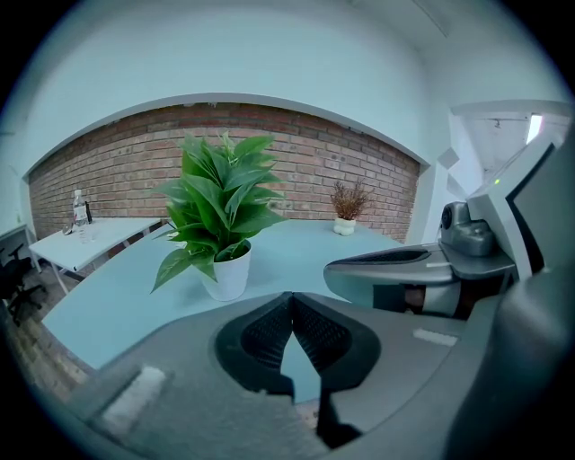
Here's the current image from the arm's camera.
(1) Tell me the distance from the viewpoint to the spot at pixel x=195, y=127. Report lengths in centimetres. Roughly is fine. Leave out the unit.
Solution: 56
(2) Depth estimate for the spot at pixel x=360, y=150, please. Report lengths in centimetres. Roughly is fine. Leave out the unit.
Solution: 82
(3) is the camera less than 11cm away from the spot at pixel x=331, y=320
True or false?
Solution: true
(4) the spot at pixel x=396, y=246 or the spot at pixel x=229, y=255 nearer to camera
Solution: spot at pixel x=229, y=255
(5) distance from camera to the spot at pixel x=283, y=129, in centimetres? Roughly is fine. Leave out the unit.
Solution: 68
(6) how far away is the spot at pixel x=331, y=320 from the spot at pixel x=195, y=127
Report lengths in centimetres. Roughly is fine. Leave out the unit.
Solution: 95
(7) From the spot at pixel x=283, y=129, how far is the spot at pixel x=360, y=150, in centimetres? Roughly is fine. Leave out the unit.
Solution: 56
